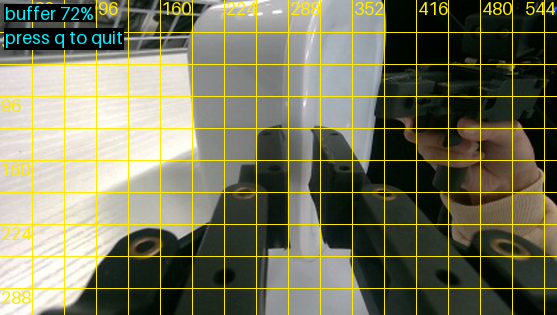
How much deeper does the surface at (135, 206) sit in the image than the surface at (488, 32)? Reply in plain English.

12.8 cm farther.

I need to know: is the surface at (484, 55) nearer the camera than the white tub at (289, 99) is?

no

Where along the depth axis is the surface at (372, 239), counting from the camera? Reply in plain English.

That's 6.4 cm.

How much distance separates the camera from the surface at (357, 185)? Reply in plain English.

Around 7.9 cm.

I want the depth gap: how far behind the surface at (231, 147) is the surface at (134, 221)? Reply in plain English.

17.2 cm farther.

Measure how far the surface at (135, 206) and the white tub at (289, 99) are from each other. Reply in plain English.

30.6 cm

